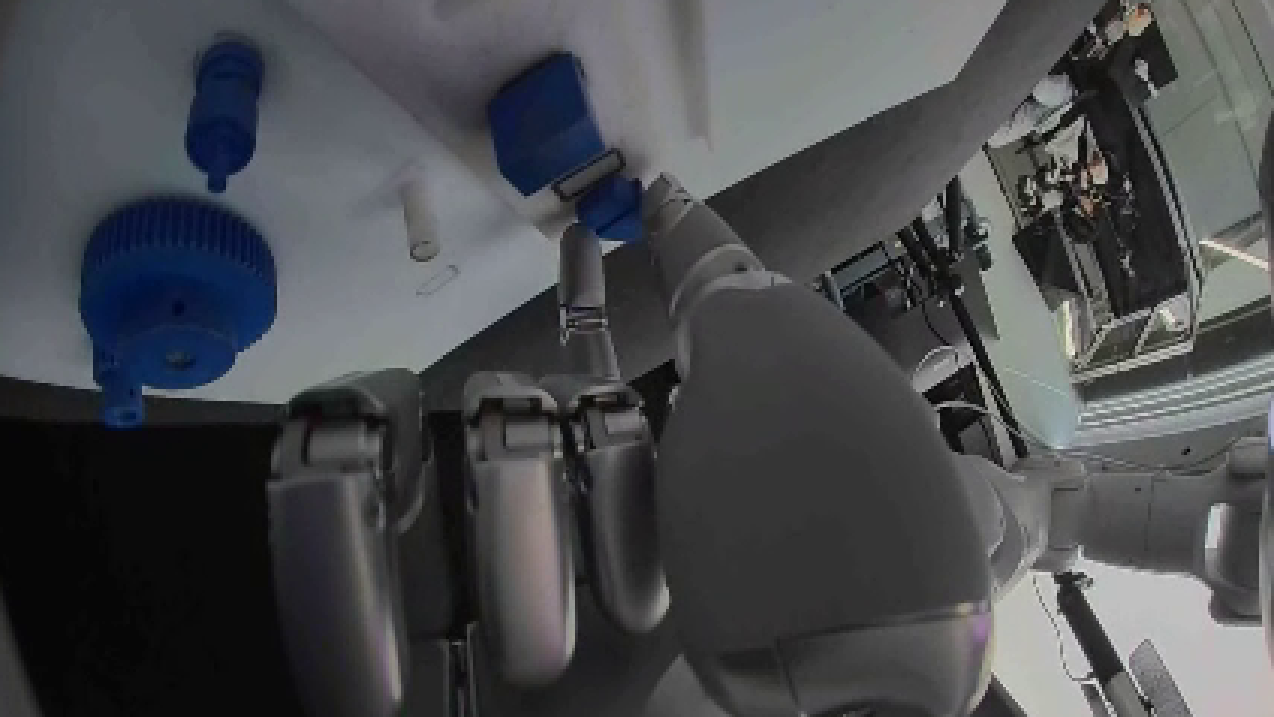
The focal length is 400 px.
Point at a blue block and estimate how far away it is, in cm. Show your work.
Pixel: (546, 125)
Opposite edges: (517, 79), (570, 170)
Size in the image = √((570 − 517)² + (170 − 79)²) = 105 px
Real size ≈ 2.0 cm
Distance = focal length × real size ÷ size in the image = 400 × 2.0 ÷ 105 = 7.6 cm
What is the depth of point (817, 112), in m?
0.161
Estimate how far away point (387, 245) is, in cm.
10.9
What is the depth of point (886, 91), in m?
0.167
